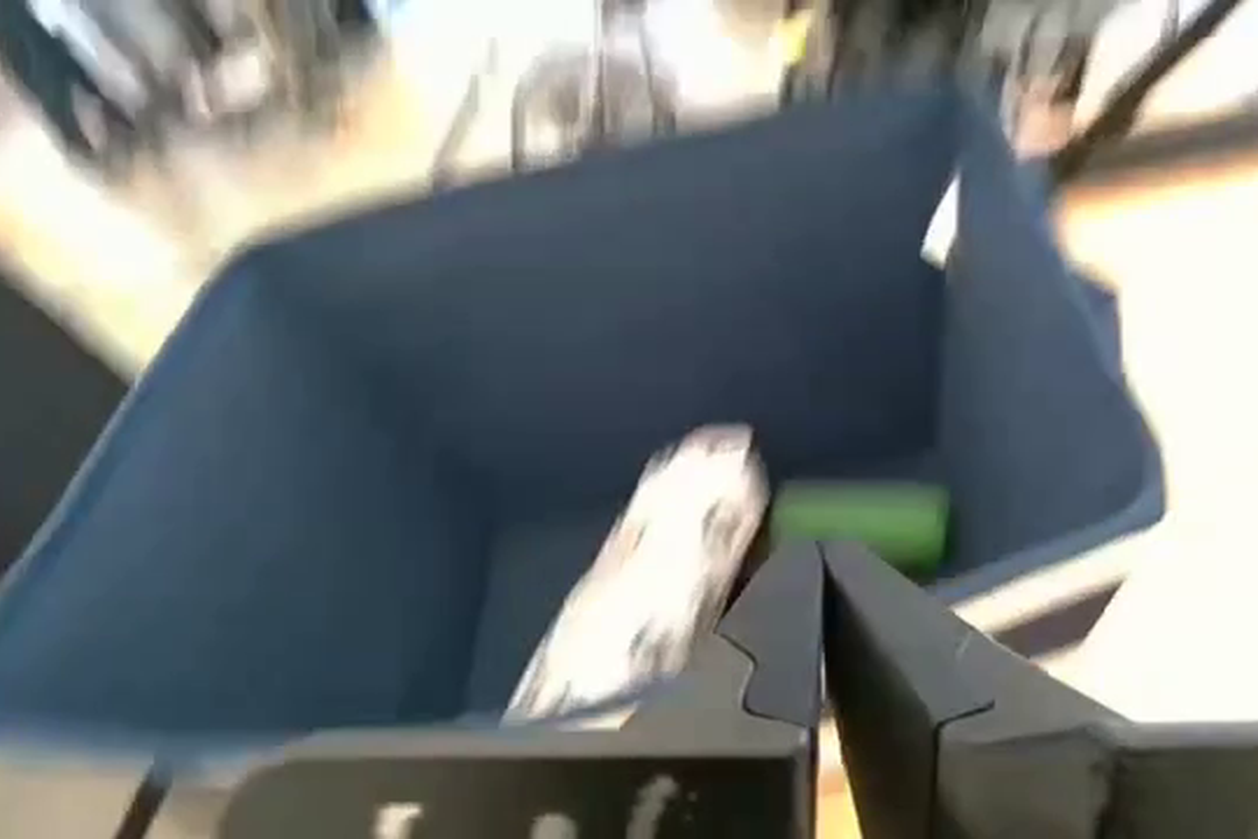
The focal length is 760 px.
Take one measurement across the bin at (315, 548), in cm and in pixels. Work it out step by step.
Actual size ≈ 37.8 cm
Edges: (22, 569), (1087, 297)
Size in the image = √((1087 − 22)² + (569 − 297)²) = 1099 px
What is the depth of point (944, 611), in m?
0.079
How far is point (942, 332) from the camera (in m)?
0.429
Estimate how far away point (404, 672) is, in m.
0.428
